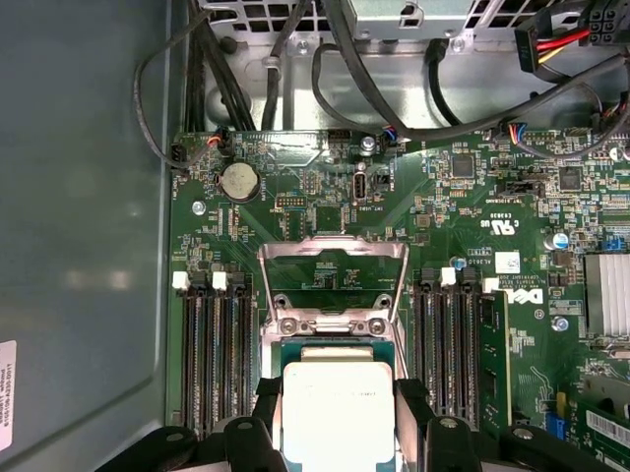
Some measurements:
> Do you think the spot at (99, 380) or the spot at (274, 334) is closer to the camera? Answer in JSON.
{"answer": "spot at (99, 380)"}
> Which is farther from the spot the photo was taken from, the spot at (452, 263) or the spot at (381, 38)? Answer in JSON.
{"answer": "spot at (452, 263)"}
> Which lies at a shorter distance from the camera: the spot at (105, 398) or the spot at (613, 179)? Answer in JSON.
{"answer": "spot at (105, 398)"}
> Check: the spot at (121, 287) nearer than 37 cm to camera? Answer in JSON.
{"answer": true}
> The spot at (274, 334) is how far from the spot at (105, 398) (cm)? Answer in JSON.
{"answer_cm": 8.2}
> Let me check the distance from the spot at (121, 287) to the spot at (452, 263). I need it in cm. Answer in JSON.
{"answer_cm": 16.4}
